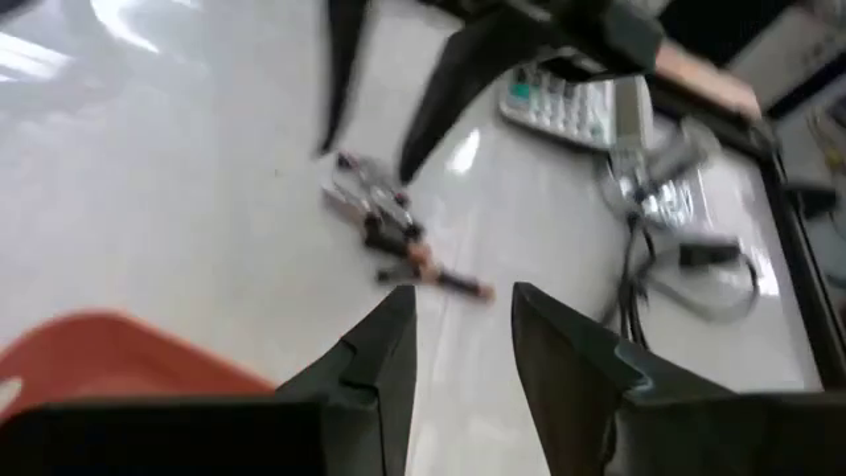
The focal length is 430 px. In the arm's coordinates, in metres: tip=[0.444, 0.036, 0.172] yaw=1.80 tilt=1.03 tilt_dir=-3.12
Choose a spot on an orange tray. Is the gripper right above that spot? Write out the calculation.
Orange tray: pixel (93, 355)
Spot straight below the gripper: (345, 440)
Offset right in the image ≈ -0.121 m
Offset up in the image ≈ 0.020 m
Image right, in the arm's axes = (cos(yaw), sin(yaw)) = (cos(1.80), sin(1.80)) = (-0.227, 0.974)
Image up, in the arm's axes = (-sin(yaw), cos(yaw)) = (-0.974, -0.227)
Move = offset right × image right + offset up × image up = -0.121 × (-0.227, 0.974) + 0.020 × (-0.974, -0.227) = (0.008, -0.122) m
Target = tip + move = (0.444, 0.036) + (0.008, -0.122) = (0.452, -0.086) m
Distance to move = √(0.008² + (-0.122)²) = 0.122 m
Lined up (within 0.02 m)? 0.122 ≥ 0.02, so no
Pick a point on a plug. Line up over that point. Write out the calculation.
Plug: pixel (701, 253)
Spot straight below the gripper: (345, 440)
Offset right in the image ≈ 0.288 m
Offset up in the image ≈ 0.162 m
Image right, in the arm's axes = (cos(yaw), sin(yaw)) = (cos(1.80), sin(1.80)) = (-0.227, 0.974)
Image up, in the arm's axes = (-sin(yaw), cos(yaw)) = (-0.974, -0.227)
Move = offset right × image right + offset up × image up = 0.288 × (-0.227, 0.974) + 0.162 × (-0.974, -0.227) = (-0.223, 0.244) m
Target = tip + move = (0.444, 0.036) + (-0.223, 0.244) = (0.221, 0.280) m
Distance to move = √((-0.223)² + 0.244²) = 0.331 m
Lined up before moving (within 0.02 m)? 0.331 ≥ 0.02, so no
